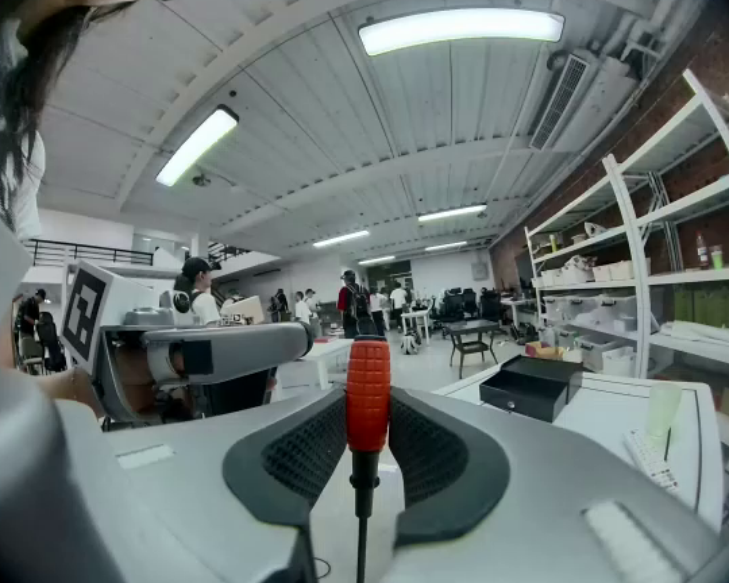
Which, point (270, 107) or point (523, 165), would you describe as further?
point (523, 165)

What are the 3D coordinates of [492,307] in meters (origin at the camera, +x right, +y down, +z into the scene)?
(3.186, 0.398, 4.601)

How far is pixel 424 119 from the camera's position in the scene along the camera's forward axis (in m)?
1.69

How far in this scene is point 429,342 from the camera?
463.5cm

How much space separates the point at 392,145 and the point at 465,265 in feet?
13.06

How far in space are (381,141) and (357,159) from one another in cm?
42.1

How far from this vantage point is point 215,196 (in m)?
2.43

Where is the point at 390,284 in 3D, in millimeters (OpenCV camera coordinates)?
(708, -197, 5443)

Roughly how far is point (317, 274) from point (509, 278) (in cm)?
494.0

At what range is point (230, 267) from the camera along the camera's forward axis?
5137 millimetres

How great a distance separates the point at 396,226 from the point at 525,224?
298.0 cm

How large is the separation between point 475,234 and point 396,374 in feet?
14.14

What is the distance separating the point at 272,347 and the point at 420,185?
353.6cm

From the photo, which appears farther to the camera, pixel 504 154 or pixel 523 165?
pixel 523 165

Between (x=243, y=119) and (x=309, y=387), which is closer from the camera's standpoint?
(x=243, y=119)

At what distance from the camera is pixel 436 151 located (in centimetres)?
214.8

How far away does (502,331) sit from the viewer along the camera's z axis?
408.1 centimetres

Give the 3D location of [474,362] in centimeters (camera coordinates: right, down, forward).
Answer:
(170.3, 110.7, 285.1)

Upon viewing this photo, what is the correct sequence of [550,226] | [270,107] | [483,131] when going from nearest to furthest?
[270,107] → [483,131] → [550,226]

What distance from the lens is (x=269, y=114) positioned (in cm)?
141.2

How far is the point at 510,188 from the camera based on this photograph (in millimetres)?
3090

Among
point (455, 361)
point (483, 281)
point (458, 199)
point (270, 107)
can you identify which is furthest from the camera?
point (483, 281)

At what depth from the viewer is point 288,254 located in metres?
4.96
